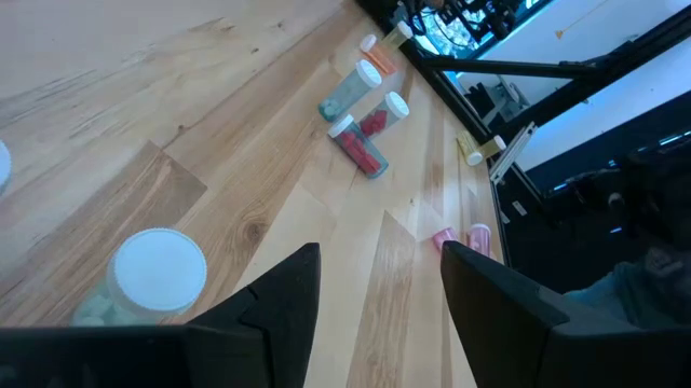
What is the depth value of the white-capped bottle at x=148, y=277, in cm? about 9.9 centimeters
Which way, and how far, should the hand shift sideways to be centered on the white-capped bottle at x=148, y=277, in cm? left by 6.7 centimeters
